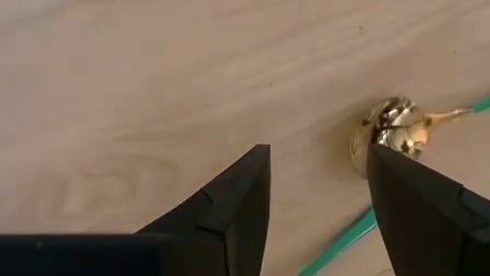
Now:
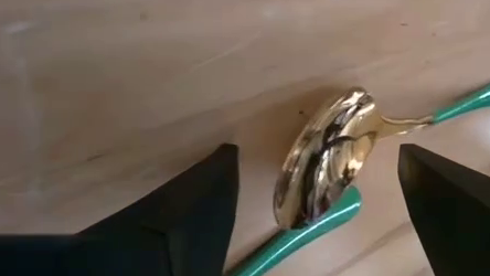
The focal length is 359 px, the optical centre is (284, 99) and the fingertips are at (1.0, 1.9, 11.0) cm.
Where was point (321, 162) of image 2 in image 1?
[379, 141]
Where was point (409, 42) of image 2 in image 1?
[430, 63]
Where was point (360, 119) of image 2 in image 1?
[406, 115]
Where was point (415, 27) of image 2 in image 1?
[434, 52]
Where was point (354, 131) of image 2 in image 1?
[405, 122]
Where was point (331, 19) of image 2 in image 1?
[367, 63]
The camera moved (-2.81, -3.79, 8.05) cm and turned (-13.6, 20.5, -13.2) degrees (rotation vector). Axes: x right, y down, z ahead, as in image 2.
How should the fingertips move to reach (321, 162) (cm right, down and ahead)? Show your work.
Same point in image 1: (379, 141)
Lens distortion: small
With the camera's turn undone = (379, 141) rotated by (13.6, -20.5, 13.2) degrees = (247, 61)
Disparity in y = 61 - 162 = -101 px
Pixels from centre = 61 - 99 = -38 px
Depth = (focal length * move down - pixels from centre * move ahead) / disparity = (359 * (-3.79) - (-38) * 8.05) / (-101) = (-1360.61 - (-305.9)) / (-101) = -1054.71 / (-101) = 10.4 cm
Right of the camera = (x - centre x) * depth / focal length = (321 - 284) * 10.4 / 359 = 1.1 cm
Down from the camera = (y - centre y) * depth / focal length = (162 - 99) * 10.4 / 359 = 1.8 cm
From the fingertips = (right, down, depth) - fingertips = (1.1, 1.8, 10.4) - (1.0, 1.9, 11.0) = (0.1, -0.1, -0.6) cm
Between the fingers? yes
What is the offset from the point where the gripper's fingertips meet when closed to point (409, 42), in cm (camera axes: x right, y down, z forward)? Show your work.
Same point in image 1: (430, 63)
Lens distortion: small
With the camera's turn undone = (430, 63) rotated by (13.6, -20.5, 13.2) degrees = (312, -1)
Disparity in x = 312 - 409 = -97 px
Pixels from centre = 312 - 284 = 28 px
Depth = (focal length * move right - pixels from centre * move ahead) / disparity = (359 * (-2.81) - 28 * 8.05) / (-97) = (-1008.79 - 225.4) / (-97) = -1234.19 / (-97) = 12.7 cm
Right of the camera = (x - centre x) * depth / focal length = (409 - 284) * 12.7 / 359 = 4.4 cm
Down from the camera = (y - centre y) * depth / focal length = (42 - 99) * 12.7 / 359 = -2.0 cm
From the fingertips = (right, down, depth) - fingertips = (4.4, -2.0, 12.7) - (1.0, 1.9, 11.0) = (3.4, -3.9, 1.7) cm
Between the fingers? no
